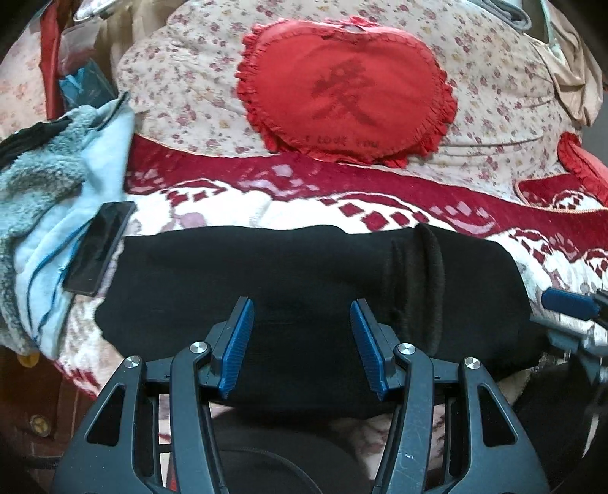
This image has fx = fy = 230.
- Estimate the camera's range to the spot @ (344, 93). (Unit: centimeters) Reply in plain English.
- The z-distance from the camera to the spot @ (344, 93) is 33.0 centimeters.
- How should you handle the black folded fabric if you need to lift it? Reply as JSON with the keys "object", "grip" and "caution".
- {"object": "black folded fabric", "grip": "pinch a folded edge gently between the jaws", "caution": "lift slowly so it does not unfold or drag nearby items"}
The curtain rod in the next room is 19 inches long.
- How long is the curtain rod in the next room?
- The curtain rod in the next room is 19 inches long.
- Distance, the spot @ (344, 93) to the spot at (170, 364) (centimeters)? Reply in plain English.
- From the spot @ (344, 93) to the spot at (170, 364) it is 42.1 centimeters.
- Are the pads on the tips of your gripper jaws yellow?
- No, the pads on the jaw tips are blue.
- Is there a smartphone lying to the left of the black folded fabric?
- Yes, a dark smartphone is lying to the left of the black fabric.
